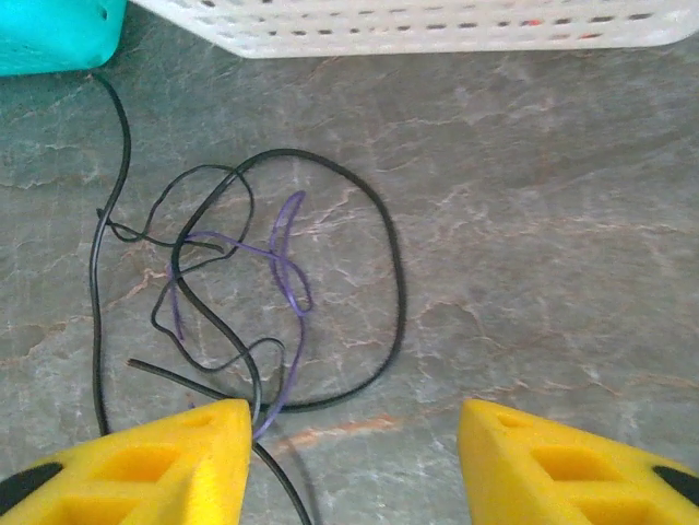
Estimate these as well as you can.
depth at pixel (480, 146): 174 mm
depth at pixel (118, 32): 217 mm
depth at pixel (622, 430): 148 mm
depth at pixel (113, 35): 213 mm
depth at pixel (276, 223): 192 mm
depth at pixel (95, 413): 203 mm
